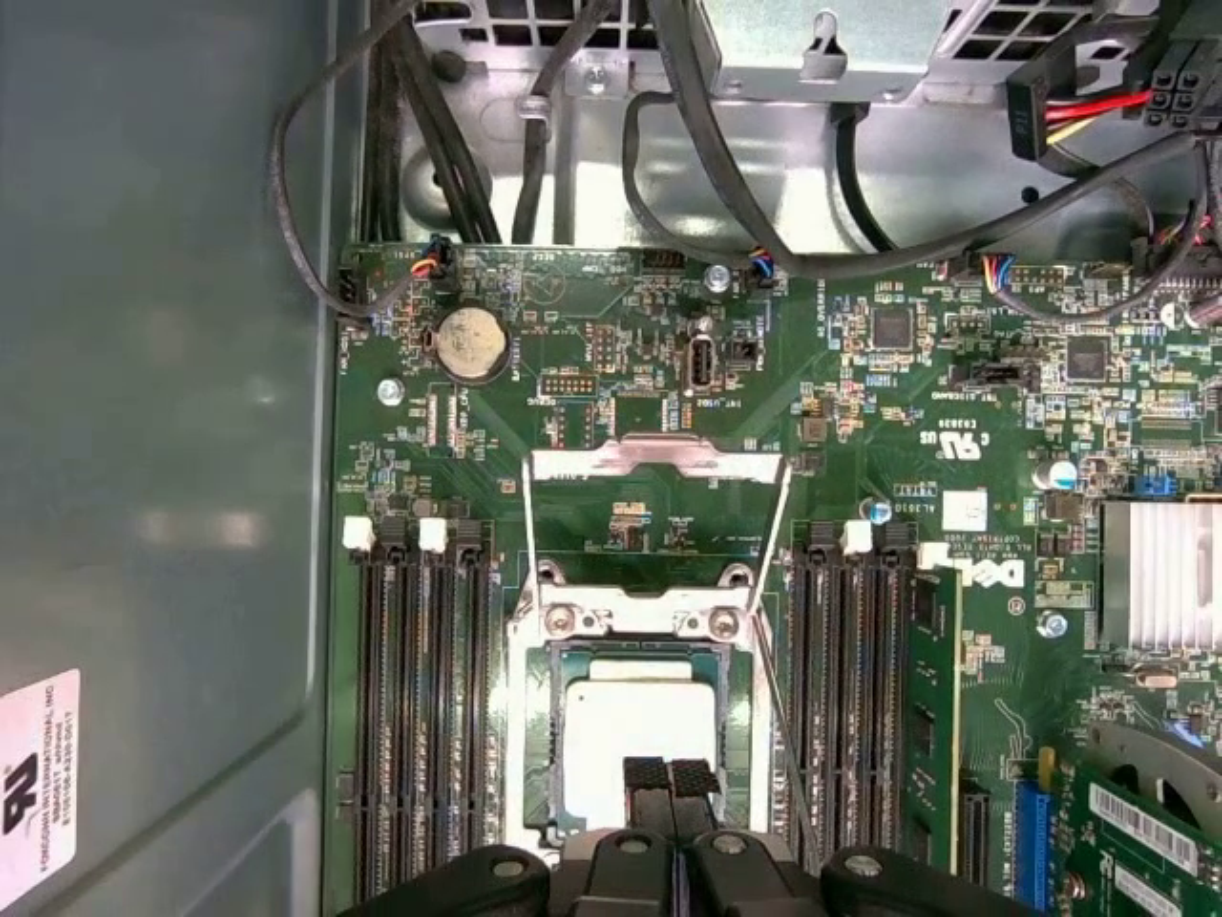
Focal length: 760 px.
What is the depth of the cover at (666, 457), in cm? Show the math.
Physical span ≈ 7.0 cm
Edge pixels: (533, 456), (779, 459)
Span in the image = √((779 − 533)² + (459 − 456)²) = 246 px
Depth = focal length × physical span / span in the image = 760 × 7.0 / 246 = 21.6 cm
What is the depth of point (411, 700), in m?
0.215
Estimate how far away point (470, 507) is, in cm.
21.9
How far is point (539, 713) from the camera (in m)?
0.216
